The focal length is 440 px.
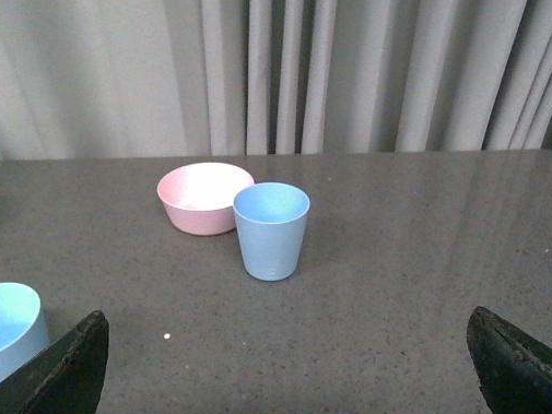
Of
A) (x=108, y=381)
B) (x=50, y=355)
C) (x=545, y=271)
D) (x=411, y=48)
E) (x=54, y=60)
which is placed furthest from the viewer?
(x=411, y=48)

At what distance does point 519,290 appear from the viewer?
454mm

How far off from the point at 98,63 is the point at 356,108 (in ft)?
1.323

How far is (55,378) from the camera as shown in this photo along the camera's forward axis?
7.2cm

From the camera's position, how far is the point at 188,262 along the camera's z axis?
0.479 metres

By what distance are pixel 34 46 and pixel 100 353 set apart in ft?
2.190

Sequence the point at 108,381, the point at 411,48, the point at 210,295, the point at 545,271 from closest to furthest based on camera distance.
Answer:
the point at 108,381, the point at 210,295, the point at 545,271, the point at 411,48

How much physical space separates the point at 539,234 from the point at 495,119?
0.252 m

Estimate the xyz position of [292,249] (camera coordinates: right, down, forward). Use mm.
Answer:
(16, 43, 440)

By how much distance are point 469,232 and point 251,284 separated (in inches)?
11.12

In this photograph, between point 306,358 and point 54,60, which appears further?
point 54,60

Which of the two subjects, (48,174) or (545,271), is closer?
(545,271)

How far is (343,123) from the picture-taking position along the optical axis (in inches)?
28.65

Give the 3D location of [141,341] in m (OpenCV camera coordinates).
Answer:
(-0.122, 0.122, 0.382)

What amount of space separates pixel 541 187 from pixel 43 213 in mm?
700

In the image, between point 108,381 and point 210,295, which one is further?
point 210,295

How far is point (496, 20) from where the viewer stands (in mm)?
625

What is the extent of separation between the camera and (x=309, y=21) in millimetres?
627

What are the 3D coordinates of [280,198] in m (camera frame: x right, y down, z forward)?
(0.004, -0.009, 0.473)

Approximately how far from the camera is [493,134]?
734 millimetres

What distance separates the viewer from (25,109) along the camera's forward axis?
0.661 m

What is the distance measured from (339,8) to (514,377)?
0.617 m

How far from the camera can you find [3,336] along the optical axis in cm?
34.6
